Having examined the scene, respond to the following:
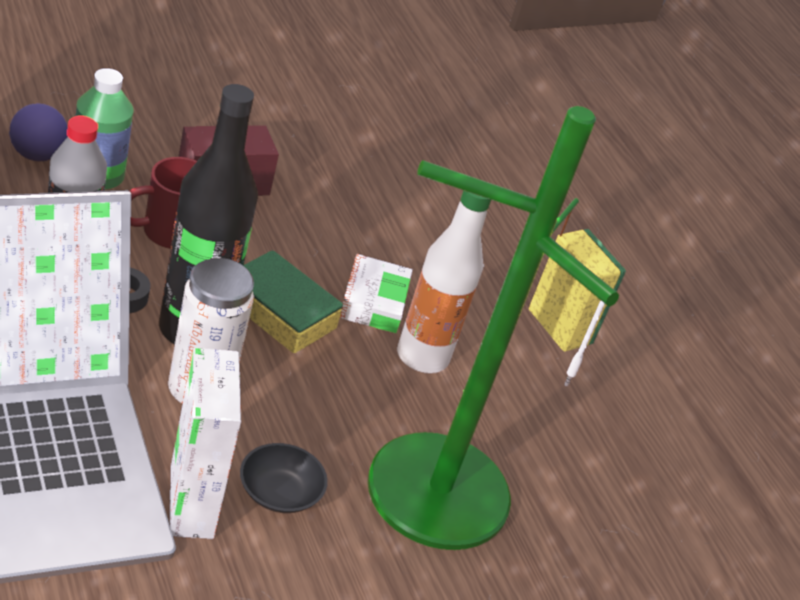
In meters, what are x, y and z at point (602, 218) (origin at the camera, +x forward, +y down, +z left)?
(1.847, -0.106, -0.263)

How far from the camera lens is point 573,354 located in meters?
1.631

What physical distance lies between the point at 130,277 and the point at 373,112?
0.507 metres

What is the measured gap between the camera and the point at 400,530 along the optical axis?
1367 millimetres

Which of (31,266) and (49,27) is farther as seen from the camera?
(49,27)

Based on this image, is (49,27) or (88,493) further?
(49,27)

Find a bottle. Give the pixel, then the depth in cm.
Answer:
(212, 205), 137.1 cm

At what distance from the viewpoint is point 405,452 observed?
1.436 meters

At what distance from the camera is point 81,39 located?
1.875 meters

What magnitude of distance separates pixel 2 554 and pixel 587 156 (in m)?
1.022

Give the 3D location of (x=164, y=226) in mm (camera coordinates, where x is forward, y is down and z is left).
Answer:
(1586, -82, 262)

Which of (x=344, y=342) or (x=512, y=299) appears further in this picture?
(x=344, y=342)

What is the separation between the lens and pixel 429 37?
2.089m

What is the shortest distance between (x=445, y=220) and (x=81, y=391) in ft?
1.816

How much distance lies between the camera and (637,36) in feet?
7.353

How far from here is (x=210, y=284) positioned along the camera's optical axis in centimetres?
134.4

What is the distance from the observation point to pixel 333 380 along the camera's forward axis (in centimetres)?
150.9

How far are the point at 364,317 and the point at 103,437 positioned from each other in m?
0.346
